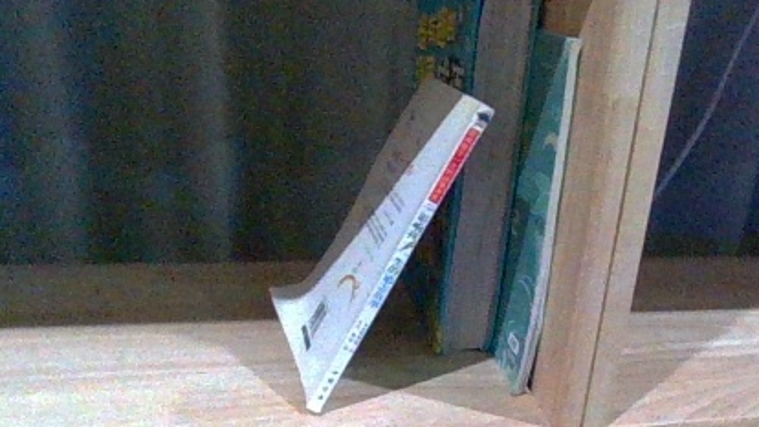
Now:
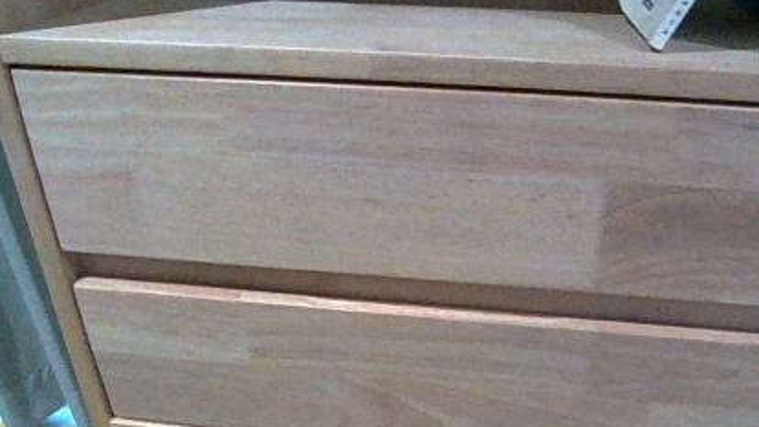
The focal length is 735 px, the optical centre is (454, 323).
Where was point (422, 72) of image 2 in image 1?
out of view
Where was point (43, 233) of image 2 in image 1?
out of view
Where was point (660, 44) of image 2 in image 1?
[318, 408]
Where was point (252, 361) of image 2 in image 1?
out of view
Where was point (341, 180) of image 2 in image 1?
out of view
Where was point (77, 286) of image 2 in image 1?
out of view
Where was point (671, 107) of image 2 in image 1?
out of view
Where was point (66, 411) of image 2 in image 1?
out of view
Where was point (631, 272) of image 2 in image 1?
out of view
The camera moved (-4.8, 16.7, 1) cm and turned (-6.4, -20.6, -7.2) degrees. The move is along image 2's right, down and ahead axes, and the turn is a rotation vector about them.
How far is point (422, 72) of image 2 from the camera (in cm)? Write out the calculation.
In image 1: out of view, so can't triangulate
Depth by eye ≈ 43.1 cm
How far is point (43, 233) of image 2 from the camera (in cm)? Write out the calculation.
In image 1: out of view, so can't triangulate
Depth by eye ≈ 52.9 cm
